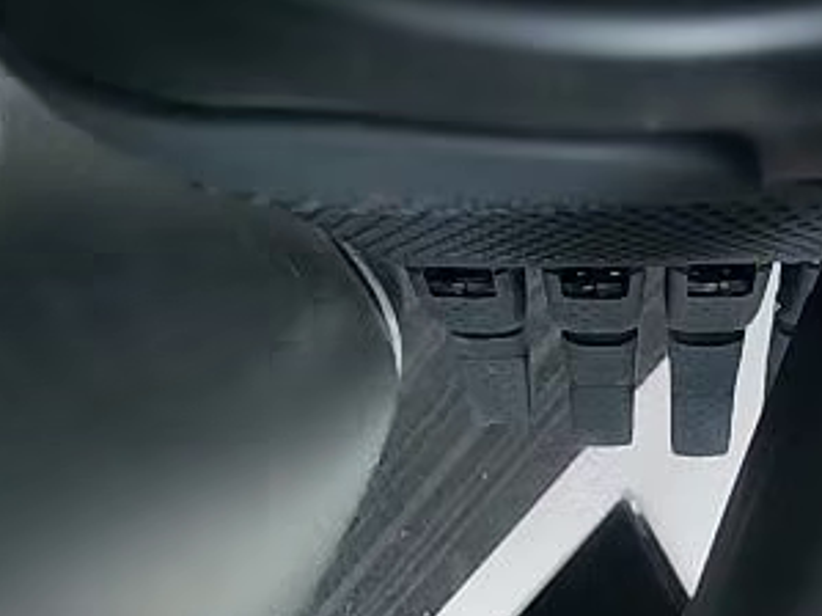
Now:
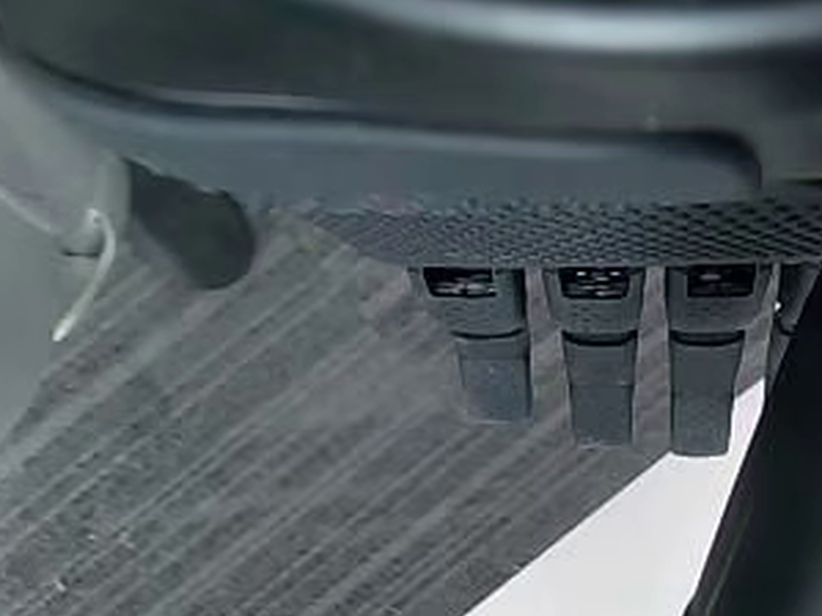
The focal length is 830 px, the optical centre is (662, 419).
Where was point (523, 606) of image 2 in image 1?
hidden
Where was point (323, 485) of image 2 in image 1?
hidden
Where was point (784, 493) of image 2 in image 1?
on the gripper
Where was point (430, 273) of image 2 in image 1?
on the gripper
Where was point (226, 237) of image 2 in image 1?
hidden
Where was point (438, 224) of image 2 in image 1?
on the gripper
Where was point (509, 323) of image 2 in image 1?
on the gripper
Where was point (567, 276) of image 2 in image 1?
on the gripper
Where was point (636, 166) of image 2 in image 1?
on the gripper
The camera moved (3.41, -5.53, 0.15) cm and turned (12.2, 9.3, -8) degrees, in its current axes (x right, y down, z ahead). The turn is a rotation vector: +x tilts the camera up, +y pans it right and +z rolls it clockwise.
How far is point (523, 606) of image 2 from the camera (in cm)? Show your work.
In image 1: hidden, so can't triangulate
Depth by eye ≈ 67.2 cm
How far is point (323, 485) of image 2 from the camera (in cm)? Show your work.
In image 1: hidden, so can't triangulate
Depth by eye ≈ 67.6 cm
